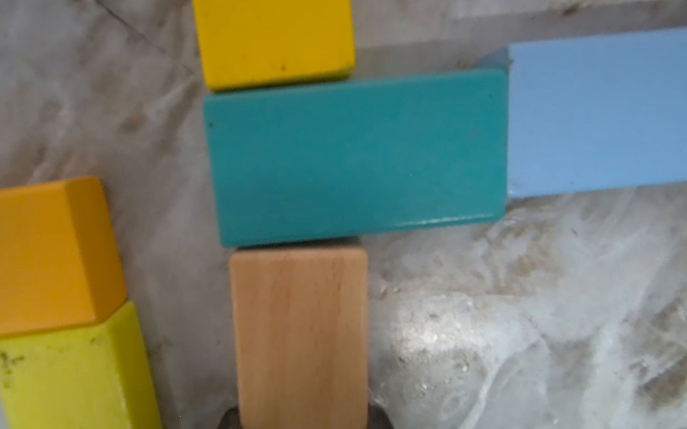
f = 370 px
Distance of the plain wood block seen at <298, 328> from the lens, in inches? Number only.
3.1

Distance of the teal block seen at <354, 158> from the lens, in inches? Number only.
2.9

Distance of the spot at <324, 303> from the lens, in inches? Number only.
3.1

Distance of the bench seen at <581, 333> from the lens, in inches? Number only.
4.1

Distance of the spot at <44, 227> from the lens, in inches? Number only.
2.7

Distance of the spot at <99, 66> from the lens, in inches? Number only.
3.1

